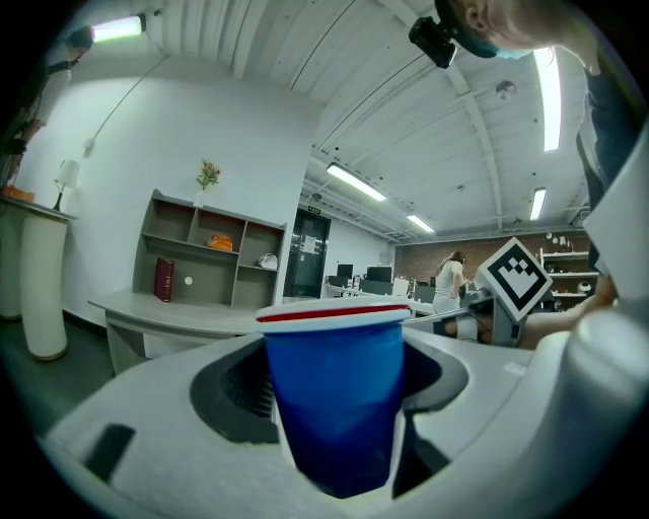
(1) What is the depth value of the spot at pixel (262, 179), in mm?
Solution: 1047 mm
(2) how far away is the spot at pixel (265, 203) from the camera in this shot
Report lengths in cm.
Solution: 106.3 cm
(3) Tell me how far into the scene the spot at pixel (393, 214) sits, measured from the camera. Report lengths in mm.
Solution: 3840 mm
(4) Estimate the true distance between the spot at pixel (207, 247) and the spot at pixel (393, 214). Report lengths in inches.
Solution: 162.5 in
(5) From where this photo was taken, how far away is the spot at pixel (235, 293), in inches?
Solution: 37.3 in
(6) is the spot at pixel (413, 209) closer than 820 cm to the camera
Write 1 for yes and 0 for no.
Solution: 1
